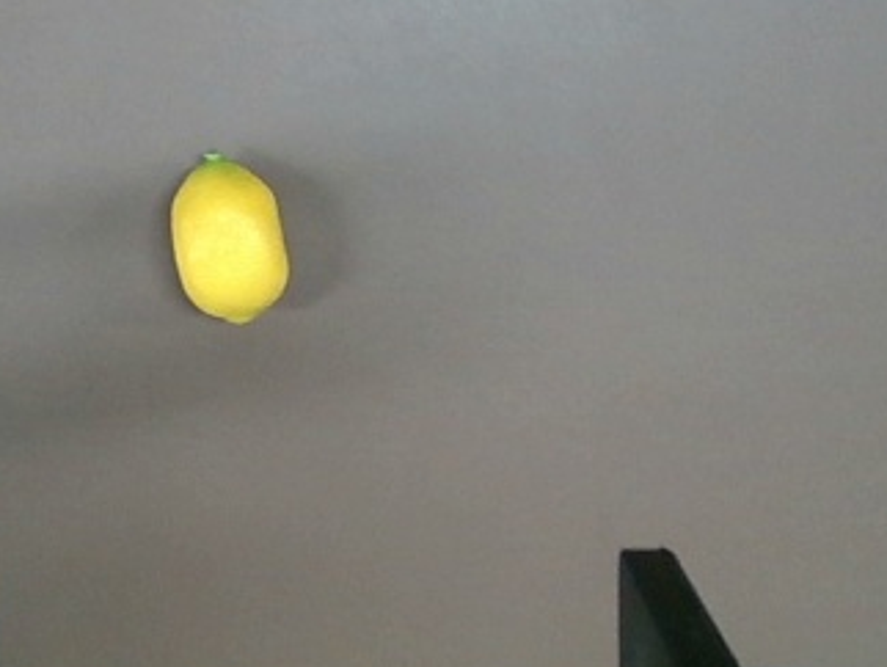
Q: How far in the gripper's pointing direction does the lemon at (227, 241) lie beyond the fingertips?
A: Around 15 inches forward.
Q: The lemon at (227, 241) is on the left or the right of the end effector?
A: Should be left.
